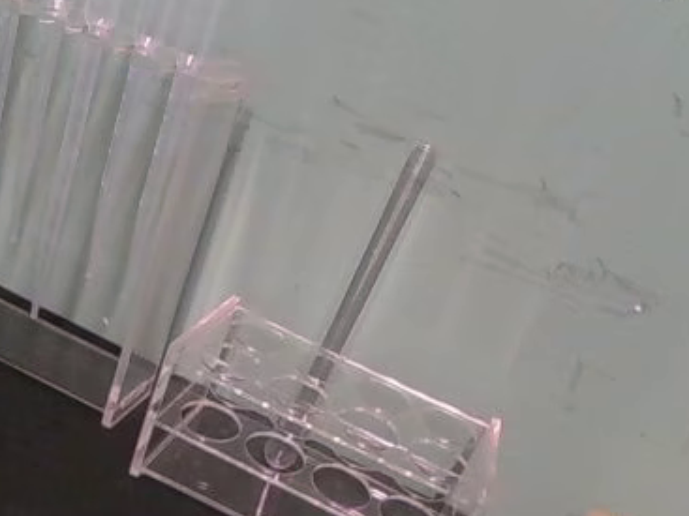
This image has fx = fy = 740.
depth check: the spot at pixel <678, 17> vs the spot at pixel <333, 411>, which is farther spot at pixel <333, 411>
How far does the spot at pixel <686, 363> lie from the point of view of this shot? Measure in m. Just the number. 0.356
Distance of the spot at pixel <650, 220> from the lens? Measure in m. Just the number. 0.345
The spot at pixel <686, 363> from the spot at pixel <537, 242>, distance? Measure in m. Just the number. 0.093
